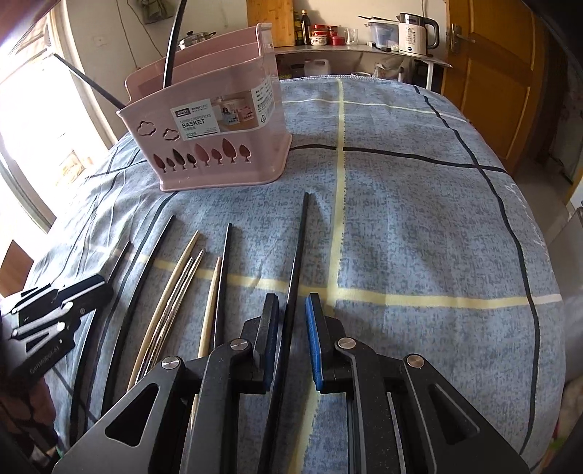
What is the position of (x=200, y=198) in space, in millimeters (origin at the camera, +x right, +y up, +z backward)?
(-84, 43, -195)

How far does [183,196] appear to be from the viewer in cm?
20.2

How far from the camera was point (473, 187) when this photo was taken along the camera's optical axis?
0.16 m

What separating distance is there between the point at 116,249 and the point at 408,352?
0.26 m

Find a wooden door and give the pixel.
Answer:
(488, 73)

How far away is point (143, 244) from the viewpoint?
17.6cm

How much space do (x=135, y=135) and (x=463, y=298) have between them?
11.92 inches

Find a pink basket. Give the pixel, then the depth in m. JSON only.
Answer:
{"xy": [218, 145], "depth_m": 0.173}

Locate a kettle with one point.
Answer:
(413, 32)

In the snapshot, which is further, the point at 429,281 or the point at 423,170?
the point at 423,170

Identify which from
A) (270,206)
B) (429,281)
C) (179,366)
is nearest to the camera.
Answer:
(179,366)

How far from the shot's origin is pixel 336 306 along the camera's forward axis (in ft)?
0.40

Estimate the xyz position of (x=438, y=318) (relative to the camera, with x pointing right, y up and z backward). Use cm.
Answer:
(8.7, -4.3, -10.5)

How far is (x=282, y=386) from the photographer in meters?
0.10

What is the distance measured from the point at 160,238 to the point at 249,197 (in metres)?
0.09

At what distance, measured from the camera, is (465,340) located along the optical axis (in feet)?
0.31

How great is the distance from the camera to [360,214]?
0.506ft

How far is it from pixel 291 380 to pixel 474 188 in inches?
8.69

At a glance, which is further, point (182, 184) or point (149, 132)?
point (182, 184)

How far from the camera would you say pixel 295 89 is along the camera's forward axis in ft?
1.13
